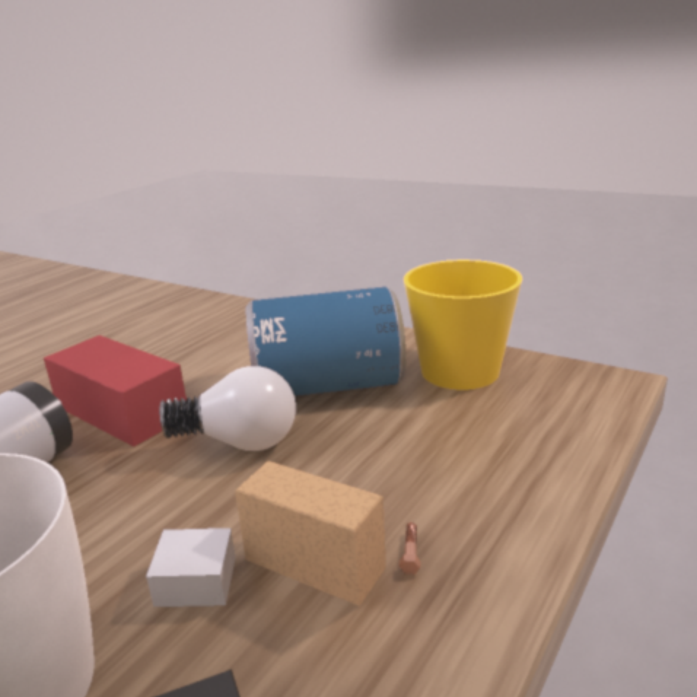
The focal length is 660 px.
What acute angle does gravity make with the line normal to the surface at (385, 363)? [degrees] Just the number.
82

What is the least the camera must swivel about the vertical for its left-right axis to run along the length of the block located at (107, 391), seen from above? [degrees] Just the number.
38

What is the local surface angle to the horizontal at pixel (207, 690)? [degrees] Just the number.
0

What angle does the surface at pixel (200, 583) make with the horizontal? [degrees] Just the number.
90

